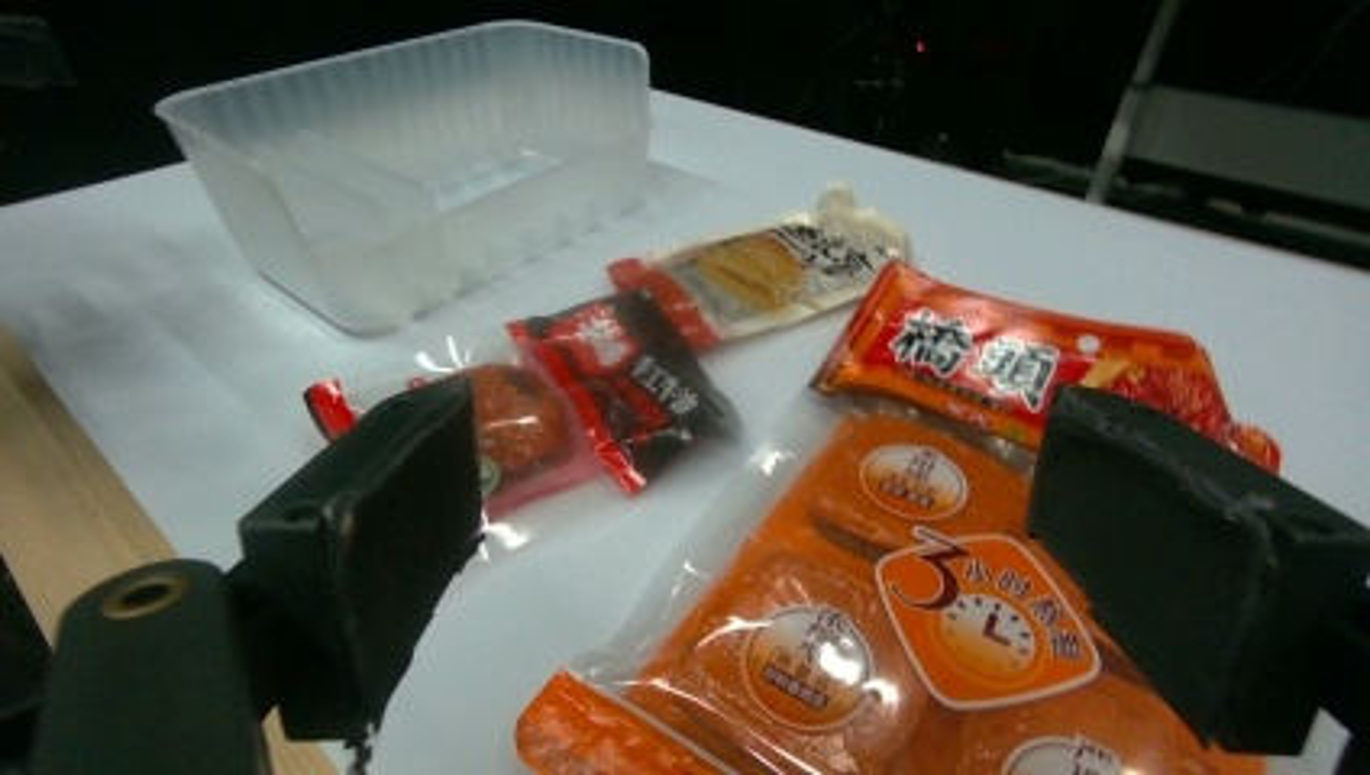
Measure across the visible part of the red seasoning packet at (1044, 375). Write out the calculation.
Physical size: about 17.1 cm
Edge pixels: (848, 326), (1261, 430)
Size in the image = sqrt((1261 - 848)^2 + (430 - 326)^2) = 426 px
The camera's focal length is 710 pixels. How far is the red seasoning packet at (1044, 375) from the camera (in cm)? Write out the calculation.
Depth = focal length * physical size / size in the image = 710 * 17.1 / 426 = 28.5 cm
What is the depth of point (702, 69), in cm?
151.4
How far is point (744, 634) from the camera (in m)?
0.196
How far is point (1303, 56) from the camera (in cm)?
142.5
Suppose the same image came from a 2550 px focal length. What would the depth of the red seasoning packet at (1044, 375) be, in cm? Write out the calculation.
Depth = focal length * physical size / size in the image = 2550 * 17.1 / 426 = 102.4 cm
